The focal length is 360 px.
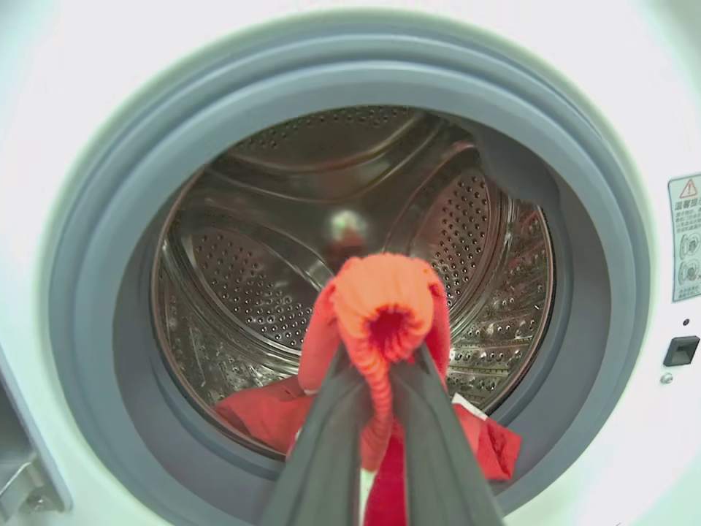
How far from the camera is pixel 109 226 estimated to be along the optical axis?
0.132m

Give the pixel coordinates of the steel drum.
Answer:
(253, 270)

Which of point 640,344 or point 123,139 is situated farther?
point 640,344

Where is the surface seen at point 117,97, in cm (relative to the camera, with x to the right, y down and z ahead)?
(-7.4, -5.3, 11.8)

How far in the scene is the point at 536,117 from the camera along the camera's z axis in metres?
0.126

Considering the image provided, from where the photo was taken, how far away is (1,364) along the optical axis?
0.148m

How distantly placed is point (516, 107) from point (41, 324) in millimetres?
198

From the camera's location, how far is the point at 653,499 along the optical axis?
219 millimetres

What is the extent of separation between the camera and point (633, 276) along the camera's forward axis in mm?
162

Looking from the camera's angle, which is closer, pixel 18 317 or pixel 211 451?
pixel 18 317

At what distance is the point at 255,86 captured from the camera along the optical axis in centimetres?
11.7

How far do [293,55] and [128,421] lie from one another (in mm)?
181

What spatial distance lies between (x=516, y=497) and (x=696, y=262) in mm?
183

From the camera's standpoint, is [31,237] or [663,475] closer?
[31,237]

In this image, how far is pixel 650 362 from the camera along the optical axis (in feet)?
0.612

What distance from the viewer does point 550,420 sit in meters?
0.224

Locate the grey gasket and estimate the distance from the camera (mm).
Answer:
(93,256), 136 mm

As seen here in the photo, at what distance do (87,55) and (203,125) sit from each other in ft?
0.126

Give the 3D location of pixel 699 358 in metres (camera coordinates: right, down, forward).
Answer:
(0.209, 0.058, 0.187)
